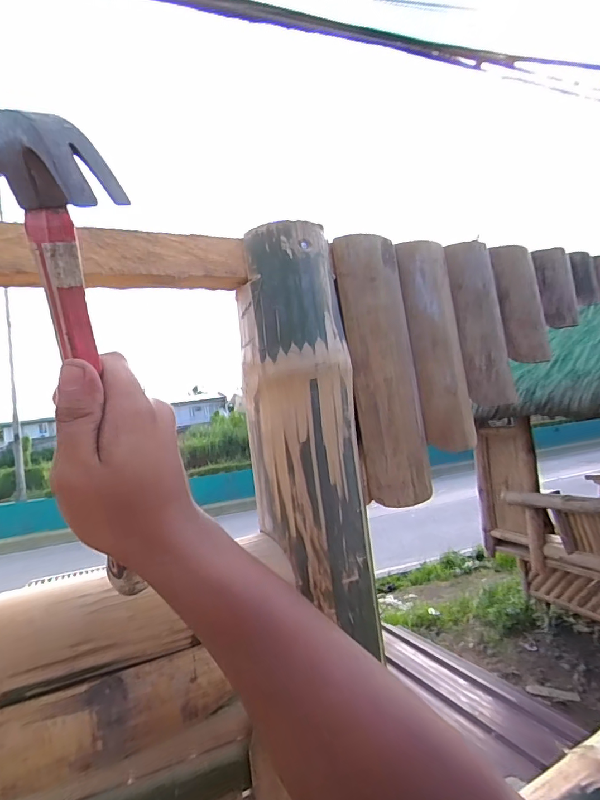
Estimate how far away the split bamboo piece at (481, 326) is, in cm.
49.8
